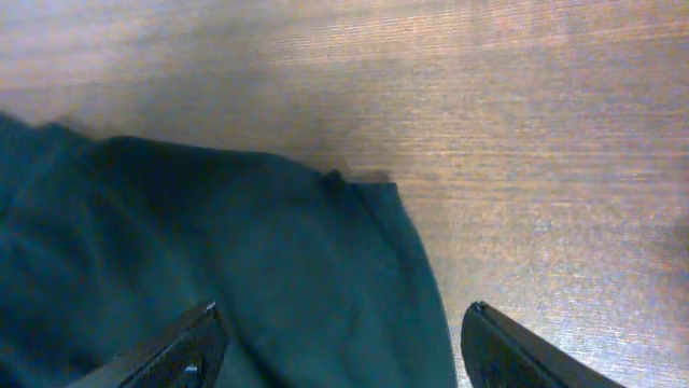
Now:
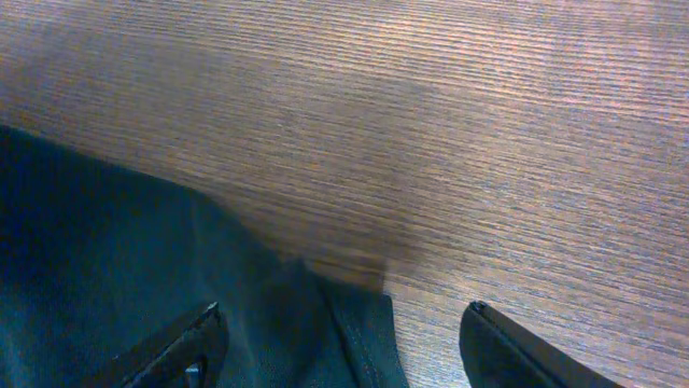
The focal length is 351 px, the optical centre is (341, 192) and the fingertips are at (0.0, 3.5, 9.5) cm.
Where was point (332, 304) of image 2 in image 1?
[361, 197]
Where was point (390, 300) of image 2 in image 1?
[396, 185]
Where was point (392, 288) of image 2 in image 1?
[396, 182]
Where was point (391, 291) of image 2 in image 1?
[396, 182]
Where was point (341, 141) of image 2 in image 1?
[349, 103]
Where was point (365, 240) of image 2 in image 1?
[375, 158]
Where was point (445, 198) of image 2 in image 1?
[419, 123]
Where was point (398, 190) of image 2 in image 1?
[390, 124]
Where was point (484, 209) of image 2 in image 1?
[445, 123]
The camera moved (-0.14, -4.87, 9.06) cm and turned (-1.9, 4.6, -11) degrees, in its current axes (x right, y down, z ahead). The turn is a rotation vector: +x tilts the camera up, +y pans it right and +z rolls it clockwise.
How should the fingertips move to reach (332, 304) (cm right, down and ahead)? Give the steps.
Same point in image 1: (361, 197)
Lens distortion: small
Without the rotation = (361, 197) rotated by (1.9, -4.6, 11) degrees = (333, 186)
Parallax in y = 186 - 304 = -118 px
Pixels from centre = 186 - 192 = -6 px
Depth = (focal length × move down - pixels from centre × move ahead) / parallax = (351 × (-4.87) - (-6) × 9.06) / (-118) = (-1709.37 - (-54.36)) / (-118) = -1655.01 / (-118) = 14.0 cm
Right of the camera = (x - centre x) × depth / focal length = (332 - 341) × 14.0 / 351 = -0.4 cm
Down from the camera = (y - centre y) × depth / focal length = (304 - 192) × 14.0 / 351 = 4.5 cm
From the fingertips = (right, down, depth) - fingertips = (-0.4, 4.5, 14.0) - (0.0, 3.5, 9.5) = (-0.4, 1.0, 4.5) cm
Between the fingers? no
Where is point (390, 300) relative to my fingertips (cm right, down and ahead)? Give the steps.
Same point in image 1: (396, 185)
Lens distortion: small
Without the rotation = (396, 185) rotated by (1.9, -4.6, 11) degrees = (369, 181)
Parallax in y = 181 - 300 = -119 px
Pixels from centre = 181 - 192 = -11 px
Depth = (focal length × move down - pixels from centre × move ahead) / parallax = (351 × (-4.87) - (-11) × 9.06) / (-119) = (-1709.37 - (-99.66)) / (-119) = -1609.71 / (-119) = 13.5 cm
Right of the camera = (x - centre x) × depth / focal length = (390 - 341) × 13.5 / 351 = 1.9 cm
Down from the camera = (y - centre y) × depth / focal length = (300 - 192) × 13.5 / 351 = 4.2 cm
From the fingertips = (right, down, depth) - fingertips = (1.9, 4.2, 13.5) - (0.0, 3.5, 9.5) = (1.9, 0.7, 4.0) cm
Between the fingers? no
